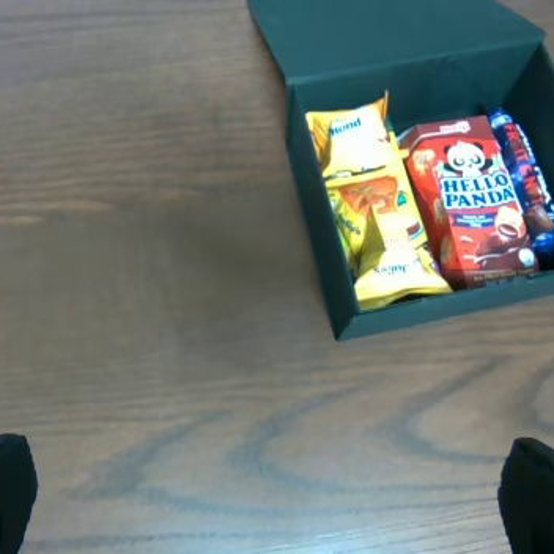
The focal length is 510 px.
1. How far do the fingertips need to slide left or right to match up with the lid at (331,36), in m?
right by 0.054
2. Say how far the tool tip is from the yellow packet at (356,150). In m, please. Leave out the unit.
0.316
